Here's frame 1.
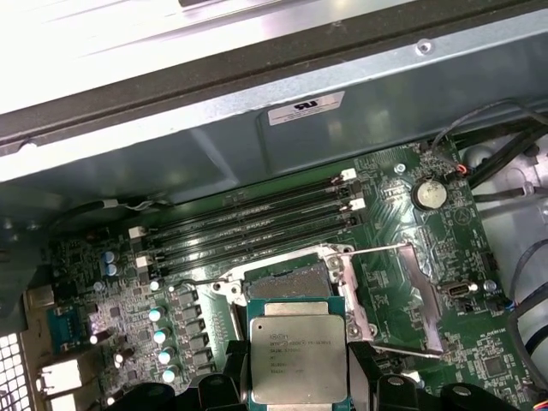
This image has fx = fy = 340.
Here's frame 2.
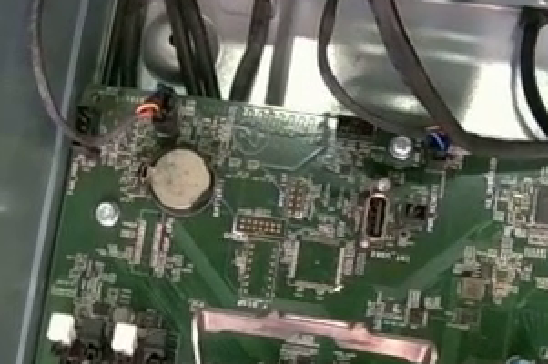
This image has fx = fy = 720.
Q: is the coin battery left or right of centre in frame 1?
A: right
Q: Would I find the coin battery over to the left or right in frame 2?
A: left
